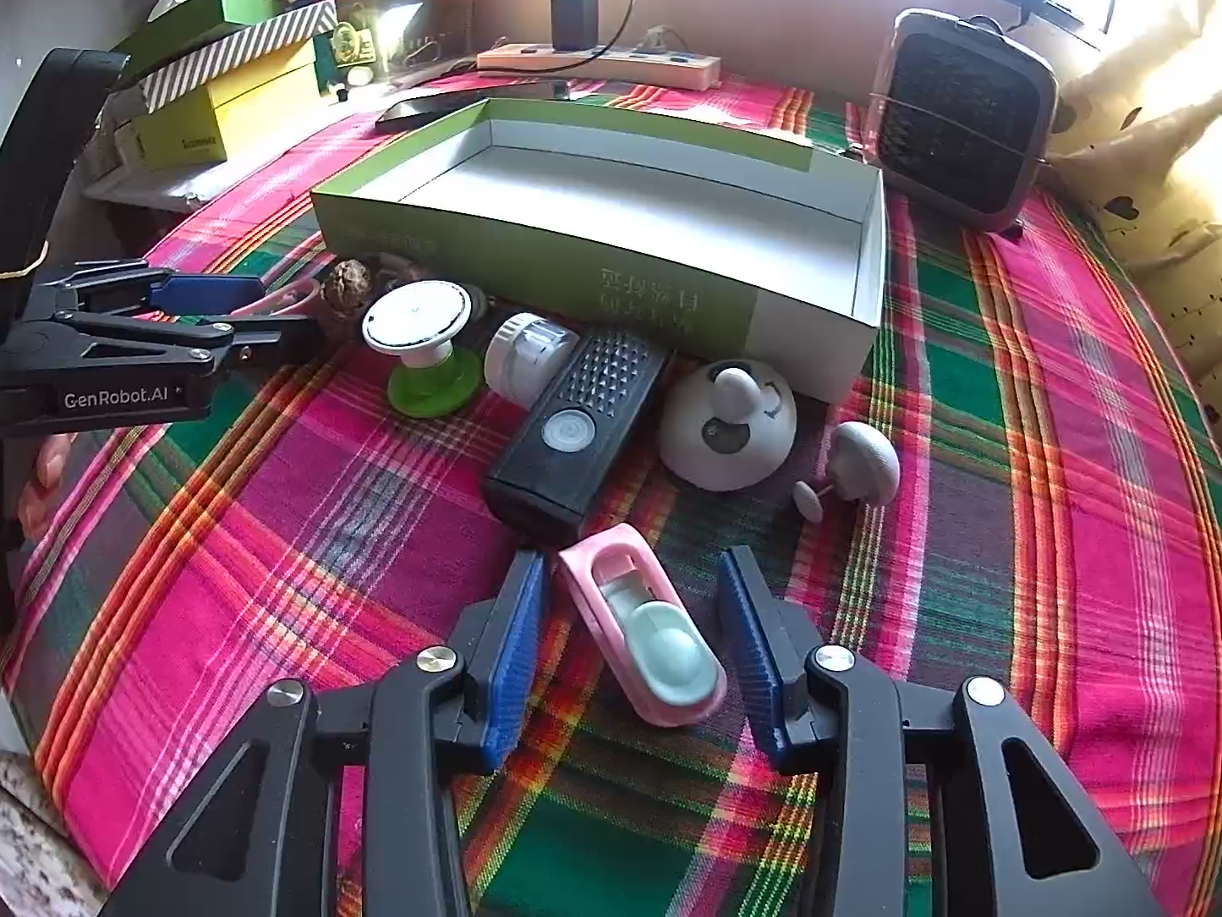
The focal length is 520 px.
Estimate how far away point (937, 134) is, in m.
0.237
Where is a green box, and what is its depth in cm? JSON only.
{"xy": [705, 237], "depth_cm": 22.4}
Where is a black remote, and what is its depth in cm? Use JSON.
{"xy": [545, 477], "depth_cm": 11.9}
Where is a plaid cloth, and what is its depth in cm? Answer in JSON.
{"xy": [1057, 546], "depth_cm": 13.0}
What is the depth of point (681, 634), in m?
0.097
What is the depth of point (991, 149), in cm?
21.9
